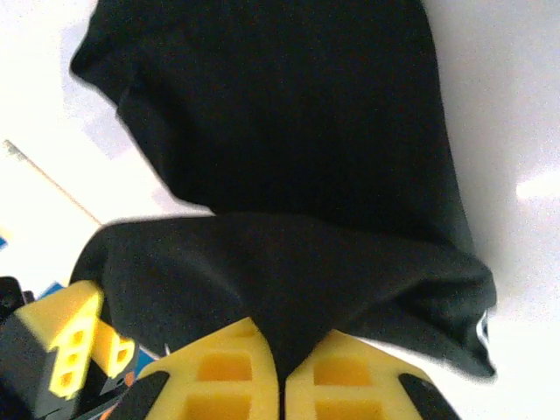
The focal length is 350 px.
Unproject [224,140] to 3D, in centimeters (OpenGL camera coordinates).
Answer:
(-3.4, 4.4, -21.7)

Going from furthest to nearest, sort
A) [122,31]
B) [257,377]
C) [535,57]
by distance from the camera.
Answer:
[122,31]
[535,57]
[257,377]

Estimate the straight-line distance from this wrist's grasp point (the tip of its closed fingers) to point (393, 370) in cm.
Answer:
3.7

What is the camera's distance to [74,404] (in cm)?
20.7

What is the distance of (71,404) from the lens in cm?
20.2

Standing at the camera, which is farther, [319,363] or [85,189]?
[85,189]

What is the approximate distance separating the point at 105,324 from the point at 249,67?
0.18 m

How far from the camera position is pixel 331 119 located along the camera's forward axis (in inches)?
6.64

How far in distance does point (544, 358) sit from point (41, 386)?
0.31m

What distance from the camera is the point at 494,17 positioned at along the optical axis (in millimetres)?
115

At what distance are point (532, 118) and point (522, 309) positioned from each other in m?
0.13

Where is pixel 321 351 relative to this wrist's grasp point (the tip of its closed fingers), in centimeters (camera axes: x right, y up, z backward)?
(0.8, 0.4, 2.3)

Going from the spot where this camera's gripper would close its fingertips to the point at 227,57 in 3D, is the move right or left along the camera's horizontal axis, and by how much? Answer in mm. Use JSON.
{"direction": "left", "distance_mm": 29}

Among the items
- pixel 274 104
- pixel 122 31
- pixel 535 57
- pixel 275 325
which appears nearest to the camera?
pixel 275 325

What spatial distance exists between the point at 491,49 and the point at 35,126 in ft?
1.82

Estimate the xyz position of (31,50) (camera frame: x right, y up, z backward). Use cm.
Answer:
(-23.3, 15.1, -32.2)

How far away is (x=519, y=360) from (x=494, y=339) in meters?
0.02

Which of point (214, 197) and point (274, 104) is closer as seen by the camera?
point (274, 104)

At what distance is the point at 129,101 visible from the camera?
0.779 ft

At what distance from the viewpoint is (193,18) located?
0.592 ft

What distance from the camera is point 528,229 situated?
6.49 inches

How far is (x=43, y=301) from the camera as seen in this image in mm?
201

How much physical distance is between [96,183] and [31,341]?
0.37 metres

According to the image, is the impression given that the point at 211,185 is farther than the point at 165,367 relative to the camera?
Yes

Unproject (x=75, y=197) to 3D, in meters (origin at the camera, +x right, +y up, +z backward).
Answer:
(-0.392, 0.025, -0.660)

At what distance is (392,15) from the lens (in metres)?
0.13

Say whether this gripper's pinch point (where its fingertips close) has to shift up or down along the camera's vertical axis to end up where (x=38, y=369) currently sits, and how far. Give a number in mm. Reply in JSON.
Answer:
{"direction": "down", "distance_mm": 53}
